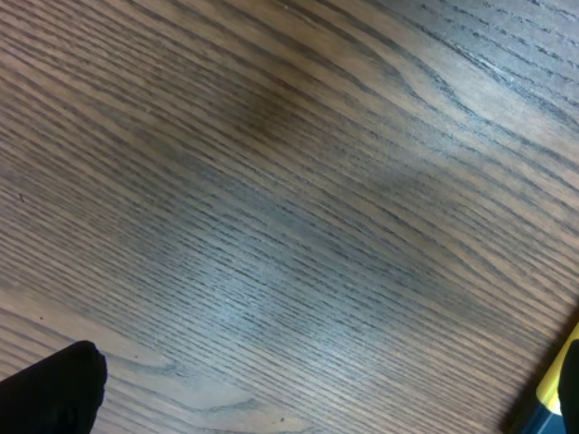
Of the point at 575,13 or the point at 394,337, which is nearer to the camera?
the point at 575,13

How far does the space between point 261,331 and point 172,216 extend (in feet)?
0.195

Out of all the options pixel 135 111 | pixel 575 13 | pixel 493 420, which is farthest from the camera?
pixel 493 420

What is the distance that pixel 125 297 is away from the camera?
17.7cm

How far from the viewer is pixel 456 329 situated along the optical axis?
0.516 feet

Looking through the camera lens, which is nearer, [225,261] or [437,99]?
[437,99]

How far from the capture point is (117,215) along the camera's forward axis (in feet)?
0.538

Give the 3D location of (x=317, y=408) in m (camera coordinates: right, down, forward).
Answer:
(0.012, 0.085, 0.181)

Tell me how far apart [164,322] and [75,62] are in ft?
0.345

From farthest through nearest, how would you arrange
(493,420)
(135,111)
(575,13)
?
1. (493,420)
2. (135,111)
3. (575,13)

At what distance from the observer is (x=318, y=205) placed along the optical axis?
0.149m

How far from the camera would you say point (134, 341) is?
0.184 meters

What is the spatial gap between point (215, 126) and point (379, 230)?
0.069m

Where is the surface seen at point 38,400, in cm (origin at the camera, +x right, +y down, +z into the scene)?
(-4.5, 3.3, 7.5)

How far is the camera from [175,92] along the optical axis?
0.144 meters

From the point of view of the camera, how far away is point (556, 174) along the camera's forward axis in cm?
13.2

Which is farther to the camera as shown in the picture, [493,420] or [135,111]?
[493,420]

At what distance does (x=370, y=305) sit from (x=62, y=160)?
0.425 ft

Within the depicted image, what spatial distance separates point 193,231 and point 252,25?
77 millimetres

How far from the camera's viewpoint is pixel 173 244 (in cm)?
16.4

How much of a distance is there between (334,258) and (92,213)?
0.315 feet

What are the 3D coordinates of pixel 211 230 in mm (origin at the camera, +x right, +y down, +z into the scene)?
(-30, 5, 160)

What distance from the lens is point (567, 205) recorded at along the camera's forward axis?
13.4cm
